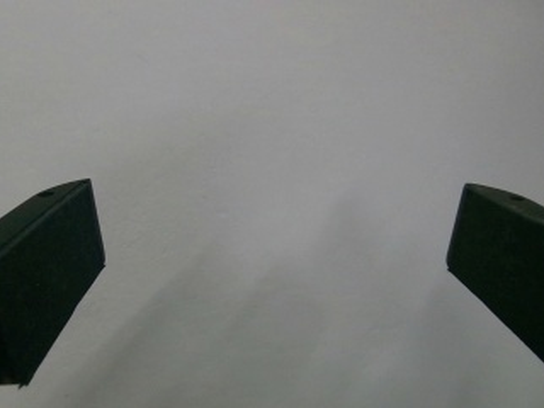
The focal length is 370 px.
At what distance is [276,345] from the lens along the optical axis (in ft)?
0.408

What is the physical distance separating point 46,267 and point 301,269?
8.9 centimetres

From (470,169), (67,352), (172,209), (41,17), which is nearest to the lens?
(67,352)

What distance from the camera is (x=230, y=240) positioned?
14.2cm

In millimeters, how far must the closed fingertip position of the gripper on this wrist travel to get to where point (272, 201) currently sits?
40

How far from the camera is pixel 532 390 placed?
12.5 cm

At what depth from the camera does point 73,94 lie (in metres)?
0.172

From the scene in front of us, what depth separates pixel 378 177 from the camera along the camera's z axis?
0.161 metres

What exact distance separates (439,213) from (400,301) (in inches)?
1.70

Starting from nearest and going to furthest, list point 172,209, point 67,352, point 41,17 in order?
point 67,352 → point 172,209 → point 41,17

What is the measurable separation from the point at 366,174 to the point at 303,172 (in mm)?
27

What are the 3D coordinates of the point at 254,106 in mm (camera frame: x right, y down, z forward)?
(-9, -47, 176)

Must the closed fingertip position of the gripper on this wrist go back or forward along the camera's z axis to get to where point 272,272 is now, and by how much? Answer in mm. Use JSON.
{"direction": "forward", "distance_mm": 25}

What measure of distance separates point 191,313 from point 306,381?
44 millimetres

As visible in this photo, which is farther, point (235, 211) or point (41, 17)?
point (41, 17)

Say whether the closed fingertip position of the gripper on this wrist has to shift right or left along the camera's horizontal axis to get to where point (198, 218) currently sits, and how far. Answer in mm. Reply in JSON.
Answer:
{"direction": "left", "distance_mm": 33}

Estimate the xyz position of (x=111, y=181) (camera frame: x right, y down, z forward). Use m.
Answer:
(-0.067, -0.010, 0.150)

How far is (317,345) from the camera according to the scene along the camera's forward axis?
126 millimetres

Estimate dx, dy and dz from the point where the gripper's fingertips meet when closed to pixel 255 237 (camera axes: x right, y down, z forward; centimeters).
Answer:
(-1.0, 1.1, 3.1)

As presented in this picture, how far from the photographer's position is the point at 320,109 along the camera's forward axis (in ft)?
0.586

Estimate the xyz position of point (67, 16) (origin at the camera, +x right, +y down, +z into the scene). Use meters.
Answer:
(-0.115, -0.106, 0.199)

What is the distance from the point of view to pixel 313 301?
5.23 inches

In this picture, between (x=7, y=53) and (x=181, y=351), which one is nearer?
(x=181, y=351)

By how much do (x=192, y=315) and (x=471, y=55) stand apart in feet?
0.647

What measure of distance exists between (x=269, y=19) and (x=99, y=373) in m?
0.193

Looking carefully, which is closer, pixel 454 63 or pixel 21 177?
pixel 21 177

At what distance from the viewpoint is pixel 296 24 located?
209 mm
